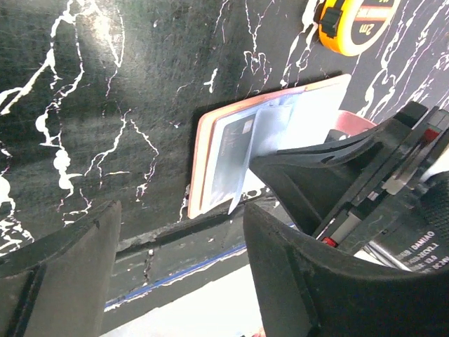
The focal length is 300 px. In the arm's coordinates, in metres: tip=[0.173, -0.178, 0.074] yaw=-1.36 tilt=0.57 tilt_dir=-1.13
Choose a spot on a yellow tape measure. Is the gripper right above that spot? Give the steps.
Yellow tape measure: at (354, 19)
Spot straight below the gripper: (130, 144)
Error right in the image: about 0.154 m
Error up in the image: about 0.054 m
Image right, in the arm's axes = (cos(yaw), sin(yaw)) = (cos(-1.36), sin(-1.36)) = (0.209, -0.978)
Image up, in the arm's axes = (-sin(yaw), cos(yaw)) = (0.978, 0.209)
Move = error right * image right + error up * image up = 0.154 * (0.209, -0.978) + 0.054 * (0.978, 0.209) = (0.085, -0.139) m
New position = tip + move = (0.173, -0.178) + (0.085, -0.139) = (0.258, -0.317) m
Distance to move = sqrt(0.085^2 + (-0.139)^2) = 0.163 m
Lined up (within 0.02 m)? 0.163 >= 0.02, so no
